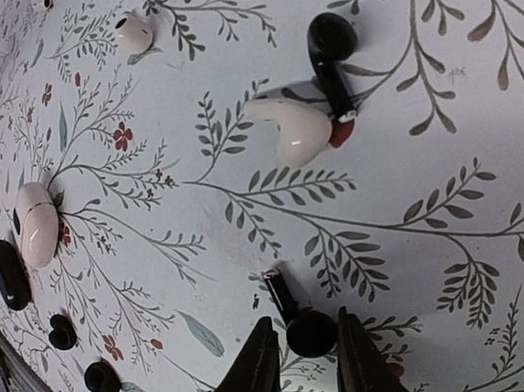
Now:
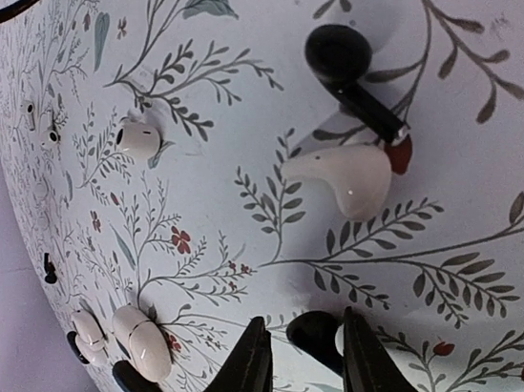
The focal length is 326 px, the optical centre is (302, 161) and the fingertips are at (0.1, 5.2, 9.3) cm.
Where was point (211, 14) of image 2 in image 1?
out of view
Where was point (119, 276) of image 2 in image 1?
[43, 153]
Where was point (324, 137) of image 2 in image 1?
[289, 96]
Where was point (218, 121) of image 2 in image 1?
[209, 49]
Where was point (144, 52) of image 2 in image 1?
out of view
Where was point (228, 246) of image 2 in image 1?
[164, 156]
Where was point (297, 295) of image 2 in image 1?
[204, 219]
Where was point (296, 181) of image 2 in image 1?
[249, 120]
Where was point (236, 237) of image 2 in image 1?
[175, 149]
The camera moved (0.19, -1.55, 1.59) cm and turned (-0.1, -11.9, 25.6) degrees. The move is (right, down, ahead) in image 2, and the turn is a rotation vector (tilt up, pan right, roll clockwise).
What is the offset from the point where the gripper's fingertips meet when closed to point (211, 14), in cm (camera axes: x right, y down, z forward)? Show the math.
In image 1: out of view, so can't triangulate
Depth by eye ≈ 9.8 cm
Right of the camera ≈ -3.0 cm
Down from the camera ≈ -4.9 cm
From the fingertips = (right, down, depth) − fingertips = (-3.0, -4.9, 9.8) − (0.1, 5.2, 9.3) = (-3.1, -10.1, 0.5) cm
Is that point where the fingertips would close? no
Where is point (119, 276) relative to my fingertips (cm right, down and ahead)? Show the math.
In image 1: (43, 153)
Lens distortion: too large to triangulate
Depth by eye ≈ 18.8 cm
Right of the camera ≈ -12.4 cm
Down from the camera ≈ 7.7 cm
From the fingertips = (right, down, depth) − fingertips = (-12.4, 7.7, 18.8) − (0.1, 5.2, 9.3) = (-12.5, 2.5, 9.5) cm
Is that point where the fingertips would close? no
